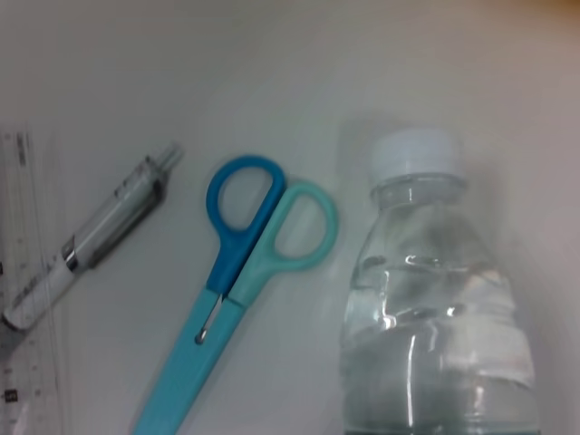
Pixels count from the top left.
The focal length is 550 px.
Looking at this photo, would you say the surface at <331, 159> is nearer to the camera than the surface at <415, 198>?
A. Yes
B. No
B
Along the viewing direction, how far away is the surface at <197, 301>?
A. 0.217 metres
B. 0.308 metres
A
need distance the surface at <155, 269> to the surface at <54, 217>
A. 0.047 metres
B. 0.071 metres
A
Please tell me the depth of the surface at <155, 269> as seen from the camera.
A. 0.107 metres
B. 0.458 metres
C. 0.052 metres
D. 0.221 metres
D
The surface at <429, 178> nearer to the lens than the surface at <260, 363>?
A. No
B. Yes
B
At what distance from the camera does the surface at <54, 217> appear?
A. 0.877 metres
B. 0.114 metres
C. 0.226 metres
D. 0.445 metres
C
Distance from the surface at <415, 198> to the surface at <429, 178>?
0.008 metres
